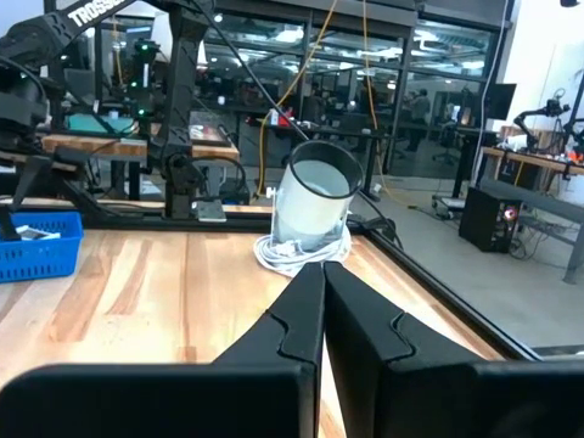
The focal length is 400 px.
Estimate how far from the lens point (146, 346) is. Round it. -> 40 centimetres
70 centimetres — is point (217, 162) closer than that to the camera? -> no
Is point (506, 349) farther from the camera than point (357, 99)? -> no
farther from camera: point (22, 156) or point (484, 307)? -> point (484, 307)
What is the depth value of point (94, 285)? Round it. -> 51 centimetres
I want to know how far point (217, 162) is from point (94, 285). Round it. -> 122 centimetres
what's the real distance point (357, 99) to point (22, 156)
Round it. -> 485 centimetres
